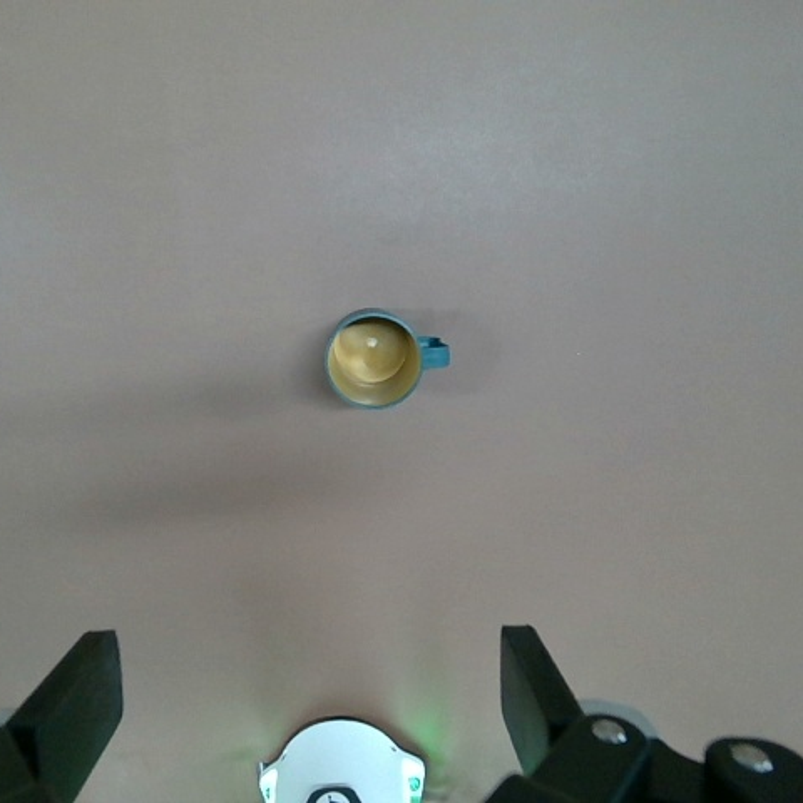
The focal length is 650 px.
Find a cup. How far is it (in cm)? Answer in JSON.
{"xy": [377, 360], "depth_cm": 62.0}
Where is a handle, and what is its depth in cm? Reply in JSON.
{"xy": [434, 350], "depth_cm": 59.9}
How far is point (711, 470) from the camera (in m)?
0.65
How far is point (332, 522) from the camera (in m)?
0.67
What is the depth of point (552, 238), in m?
0.61
